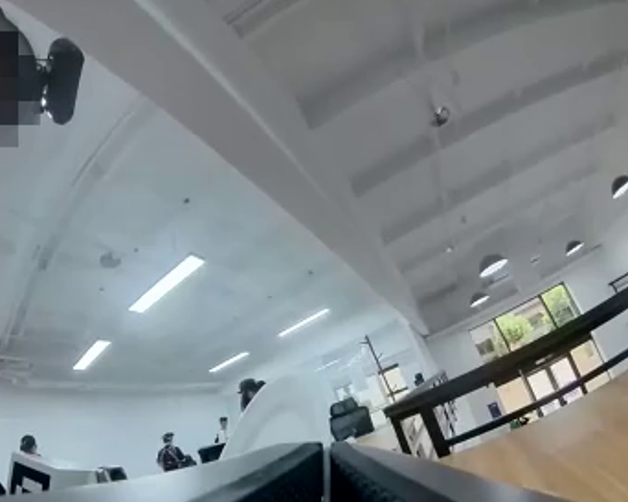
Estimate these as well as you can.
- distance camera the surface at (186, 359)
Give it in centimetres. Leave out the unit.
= 619.0
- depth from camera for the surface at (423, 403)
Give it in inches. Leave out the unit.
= 39.9
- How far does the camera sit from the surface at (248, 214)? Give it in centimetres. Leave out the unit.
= 375.2
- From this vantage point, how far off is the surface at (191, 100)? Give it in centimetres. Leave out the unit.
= 94.7
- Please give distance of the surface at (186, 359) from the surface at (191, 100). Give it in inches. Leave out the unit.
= 264.6
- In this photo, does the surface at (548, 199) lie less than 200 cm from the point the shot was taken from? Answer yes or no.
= no
